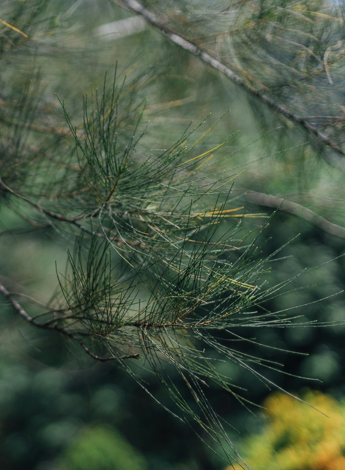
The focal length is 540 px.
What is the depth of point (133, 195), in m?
0.660
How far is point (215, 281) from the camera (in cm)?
57.0
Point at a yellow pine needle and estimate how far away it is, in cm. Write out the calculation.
Location: (206, 152)
Endpoints: (176, 166), (234, 134)
Size in the image = sqrt((234 - 176)^2 + (166 - 134)^2) = 66 px
Physical size ≈ 7.0 cm
Depth = focal length * physical size / size in the image = 540 * 7.0 / 66 = 57.3 cm
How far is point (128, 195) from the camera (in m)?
0.654
